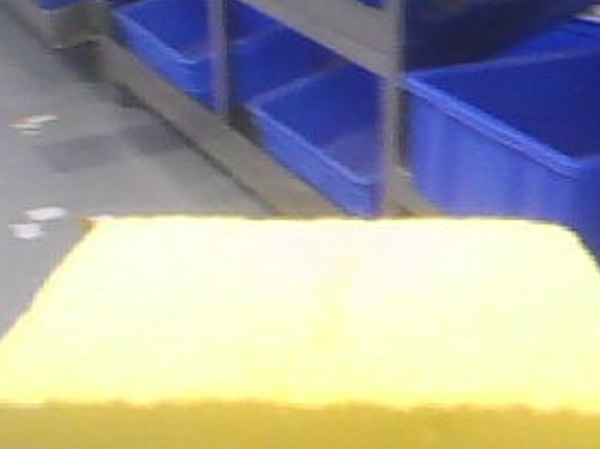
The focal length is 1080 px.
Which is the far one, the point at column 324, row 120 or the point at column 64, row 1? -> Of the point at column 324, row 120 and the point at column 64, row 1, the camera is farther from the point at column 64, row 1.
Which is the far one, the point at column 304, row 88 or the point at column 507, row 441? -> Of the point at column 304, row 88 and the point at column 507, row 441, the camera is farther from the point at column 304, row 88.
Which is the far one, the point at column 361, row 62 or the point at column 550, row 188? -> Of the point at column 361, row 62 and the point at column 550, row 188, the camera is farther from the point at column 361, row 62.
